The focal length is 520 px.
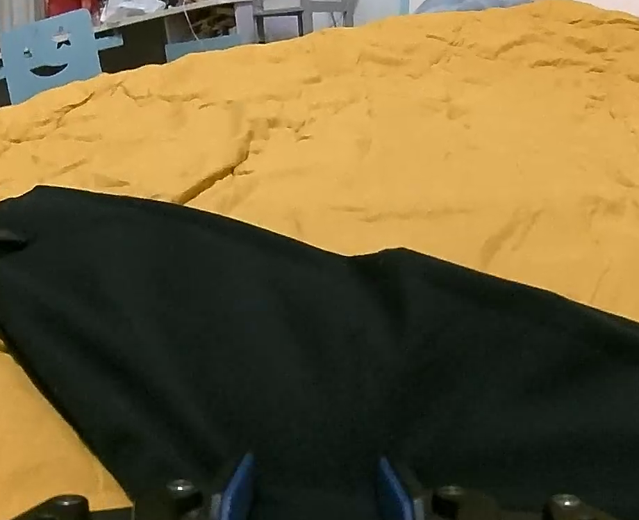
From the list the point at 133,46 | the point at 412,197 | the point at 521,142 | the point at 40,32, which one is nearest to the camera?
the point at 412,197

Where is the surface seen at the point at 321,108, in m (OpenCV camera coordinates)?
(0.002, -0.167, 0.553)

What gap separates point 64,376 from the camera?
0.150 meters

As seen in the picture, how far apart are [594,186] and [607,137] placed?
203 millimetres

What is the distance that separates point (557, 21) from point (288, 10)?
90.7cm

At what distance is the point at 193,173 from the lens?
358 mm

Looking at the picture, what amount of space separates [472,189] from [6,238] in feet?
0.880

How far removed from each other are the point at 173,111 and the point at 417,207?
0.381m

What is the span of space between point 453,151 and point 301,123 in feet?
0.528

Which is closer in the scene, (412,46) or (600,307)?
(600,307)

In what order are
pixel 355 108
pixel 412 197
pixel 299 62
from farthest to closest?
1. pixel 299 62
2. pixel 355 108
3. pixel 412 197

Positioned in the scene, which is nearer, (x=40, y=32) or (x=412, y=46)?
(x=412, y=46)

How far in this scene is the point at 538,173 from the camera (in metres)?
0.334

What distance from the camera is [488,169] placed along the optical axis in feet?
1.107

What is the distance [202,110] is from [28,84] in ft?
4.570

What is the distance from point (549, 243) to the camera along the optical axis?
232mm

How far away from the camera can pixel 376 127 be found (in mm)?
455

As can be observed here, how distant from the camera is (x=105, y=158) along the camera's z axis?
16.67 inches

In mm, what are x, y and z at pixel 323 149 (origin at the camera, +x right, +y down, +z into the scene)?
(3, -86, 396)

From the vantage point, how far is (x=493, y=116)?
52.0 cm

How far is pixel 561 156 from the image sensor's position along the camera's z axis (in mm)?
379

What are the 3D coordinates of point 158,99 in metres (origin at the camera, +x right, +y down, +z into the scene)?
(-0.203, -0.211, 0.625)

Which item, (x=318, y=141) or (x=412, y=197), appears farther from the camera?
(x=318, y=141)
